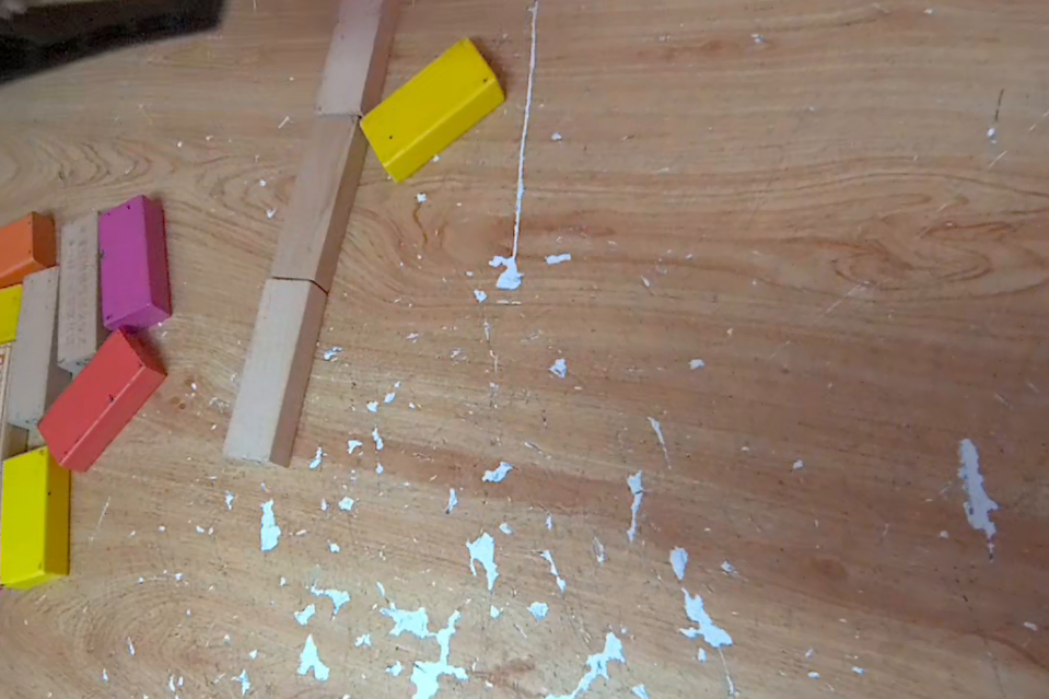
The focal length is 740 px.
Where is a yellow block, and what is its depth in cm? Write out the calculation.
Position in the image: (431, 108)
Opposite edges: (375, 155), (491, 64)
Size in the image = sqrt((491 - 375)^2 + (155 - 64)^2) = 147 px
Physical size ≈ 6.1 cm
Distance = focal length * physical size / size in the image = 740 * 6.1 / 147 = 30.7 cm
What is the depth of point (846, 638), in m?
0.230
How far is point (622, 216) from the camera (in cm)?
29.2
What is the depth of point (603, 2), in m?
0.320
